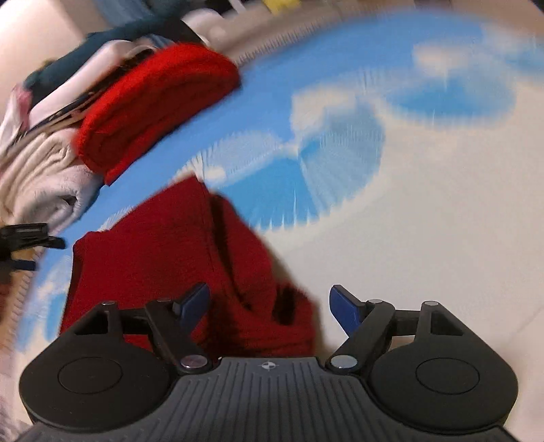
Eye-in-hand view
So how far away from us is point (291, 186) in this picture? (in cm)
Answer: The depth is 28.2 cm.
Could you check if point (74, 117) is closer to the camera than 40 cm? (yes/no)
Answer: no
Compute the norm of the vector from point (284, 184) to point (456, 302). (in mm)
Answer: 218 mm
